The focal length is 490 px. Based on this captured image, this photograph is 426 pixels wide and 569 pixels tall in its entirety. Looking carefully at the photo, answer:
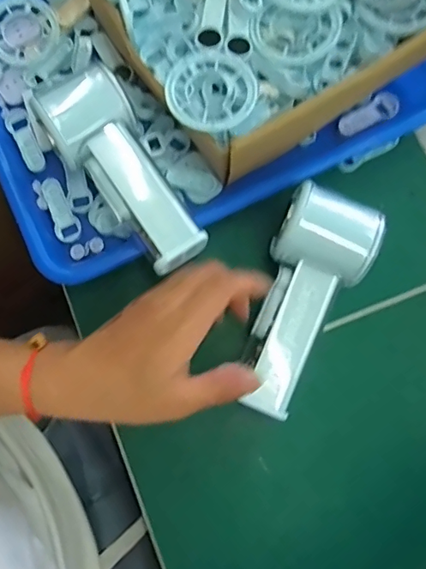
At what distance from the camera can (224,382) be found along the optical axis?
0.974 ft

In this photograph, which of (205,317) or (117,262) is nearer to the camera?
(205,317)

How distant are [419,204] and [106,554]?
1.189ft

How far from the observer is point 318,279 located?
336 mm

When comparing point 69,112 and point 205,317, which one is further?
point 69,112

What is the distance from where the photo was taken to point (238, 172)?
349 mm

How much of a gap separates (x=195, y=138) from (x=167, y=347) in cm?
13.1

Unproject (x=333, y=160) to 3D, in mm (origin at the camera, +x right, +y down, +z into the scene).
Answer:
(85, -90, 361)

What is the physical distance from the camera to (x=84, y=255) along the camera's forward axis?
1.175 feet

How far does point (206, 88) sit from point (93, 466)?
0.305 metres

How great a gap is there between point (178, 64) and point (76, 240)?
0.145 meters

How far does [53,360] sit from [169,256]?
0.315 feet

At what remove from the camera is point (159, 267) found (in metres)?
0.309

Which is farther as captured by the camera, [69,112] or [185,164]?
[185,164]

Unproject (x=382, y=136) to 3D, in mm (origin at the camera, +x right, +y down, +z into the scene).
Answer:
(123, -109, 371)

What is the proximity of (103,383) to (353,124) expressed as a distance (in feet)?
0.874

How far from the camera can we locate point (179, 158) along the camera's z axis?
0.370m

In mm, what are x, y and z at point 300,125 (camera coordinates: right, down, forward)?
(56, -102, 318)

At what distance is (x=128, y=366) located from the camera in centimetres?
28.5

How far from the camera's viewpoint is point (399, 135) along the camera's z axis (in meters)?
0.372

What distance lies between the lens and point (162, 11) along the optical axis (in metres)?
0.330

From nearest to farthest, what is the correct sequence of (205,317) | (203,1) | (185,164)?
(205,317) → (203,1) → (185,164)

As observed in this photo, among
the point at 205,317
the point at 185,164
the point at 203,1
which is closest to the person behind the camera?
the point at 205,317
